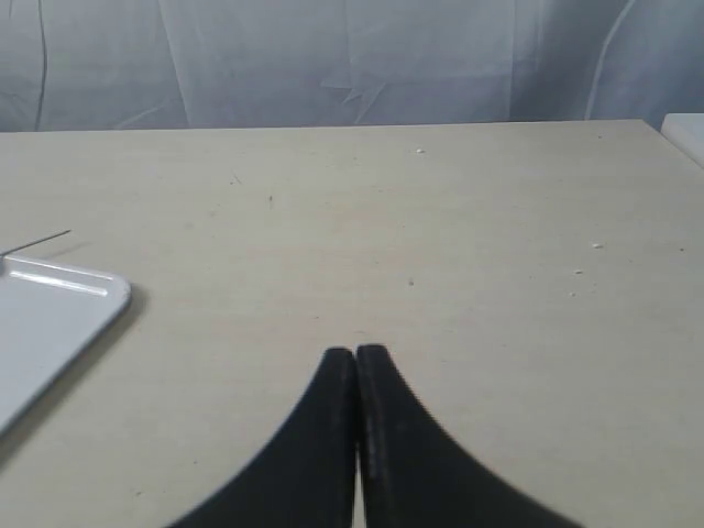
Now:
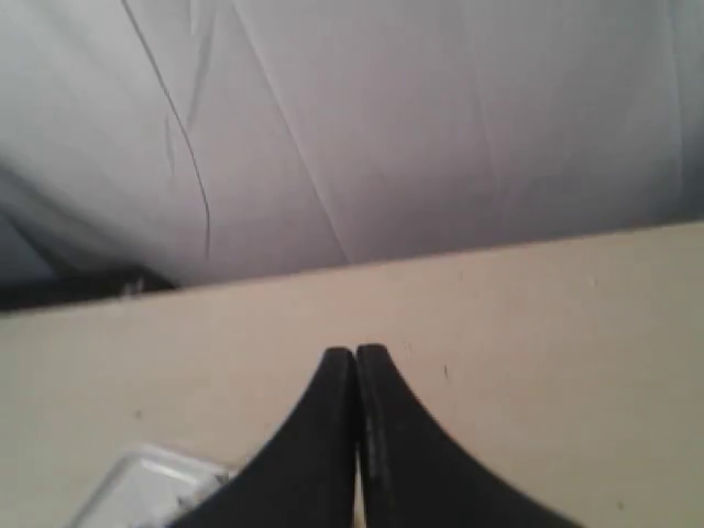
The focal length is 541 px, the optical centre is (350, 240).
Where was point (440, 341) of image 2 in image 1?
[270, 176]
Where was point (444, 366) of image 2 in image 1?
[270, 191]
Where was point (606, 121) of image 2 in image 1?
[453, 27]
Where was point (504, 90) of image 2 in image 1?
out of view
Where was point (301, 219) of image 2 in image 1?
[151, 91]
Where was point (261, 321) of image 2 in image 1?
[81, 154]
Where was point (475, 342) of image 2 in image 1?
[305, 179]
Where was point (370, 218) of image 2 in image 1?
[225, 100]
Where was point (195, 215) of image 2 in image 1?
[29, 68]
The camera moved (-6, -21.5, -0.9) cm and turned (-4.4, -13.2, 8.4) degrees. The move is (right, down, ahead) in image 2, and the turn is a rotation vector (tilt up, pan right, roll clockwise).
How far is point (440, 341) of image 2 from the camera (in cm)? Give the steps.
Same point in image 1: (270, 176)
Lens distortion: small
Corrected for the turn = (270, 176) rotated by (4.4, 13.2, -8.4) degrees = (383, 137)
Parallax in y = 137 − 341 = -204 px
Pixels from centre = 137 − 240 = -103 px
Depth = (focal length × move down − pixels from centre × move ahead) ÷ parallax = (541 × (-21.5) − (-103) × (-0.9)) ÷ (-204) = (-11631.5 − 92.7) ÷ (-204) = -11724.2 ÷ (-204) = 57.5 cm
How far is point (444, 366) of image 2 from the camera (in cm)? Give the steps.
Same point in image 1: (270, 191)
Lens distortion: small
Corrected for the turn = (270, 191) rotated by (4.4, 13.2, -8.4) degrees = (385, 152)
Parallax in y = 152 − 366 = -214 px
Pixels from centre = 152 − 240 = -88 px
Depth = (focal length × move down − pixels from centre × move ahead) ÷ parallax = (541 × (-21.5) − (-88) × (-0.9)) ÷ (-214) = (-11631.5 − 79.2) ÷ (-214) = -11710.7 ÷ (-214) = 54.7 cm
